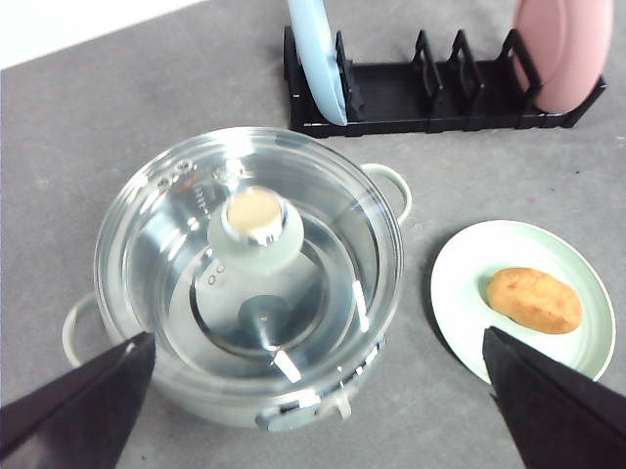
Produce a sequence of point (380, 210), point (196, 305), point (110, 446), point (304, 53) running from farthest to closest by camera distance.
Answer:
point (304, 53) → point (196, 305) → point (380, 210) → point (110, 446)

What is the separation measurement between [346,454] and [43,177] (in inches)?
18.41

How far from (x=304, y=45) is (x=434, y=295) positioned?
302mm

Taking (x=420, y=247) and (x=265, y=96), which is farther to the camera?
(x=265, y=96)

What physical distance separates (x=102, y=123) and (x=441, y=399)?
52.8 cm

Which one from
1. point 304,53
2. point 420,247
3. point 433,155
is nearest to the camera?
point 304,53

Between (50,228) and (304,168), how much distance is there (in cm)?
30.8

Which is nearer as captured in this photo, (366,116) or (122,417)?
(122,417)

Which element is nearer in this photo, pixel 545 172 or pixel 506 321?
pixel 506 321

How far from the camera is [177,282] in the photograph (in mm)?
433

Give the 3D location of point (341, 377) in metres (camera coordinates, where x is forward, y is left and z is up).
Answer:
(0.329, -0.012, -0.107)

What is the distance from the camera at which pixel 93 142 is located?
0.565 metres

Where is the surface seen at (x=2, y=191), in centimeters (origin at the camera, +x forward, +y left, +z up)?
(52.3, 38.0, 4.9)

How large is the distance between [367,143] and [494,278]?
246 mm

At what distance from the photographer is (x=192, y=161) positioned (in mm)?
388

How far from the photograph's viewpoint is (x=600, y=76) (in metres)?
0.582

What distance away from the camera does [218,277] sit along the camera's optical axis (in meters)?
0.452

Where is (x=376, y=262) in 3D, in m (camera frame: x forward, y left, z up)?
(0.392, -0.045, -0.025)

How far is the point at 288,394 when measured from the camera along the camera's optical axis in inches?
12.49

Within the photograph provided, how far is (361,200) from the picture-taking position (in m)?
0.407

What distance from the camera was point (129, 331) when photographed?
1.072 ft

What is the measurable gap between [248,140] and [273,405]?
235 mm

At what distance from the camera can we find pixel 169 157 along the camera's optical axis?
1.277 ft
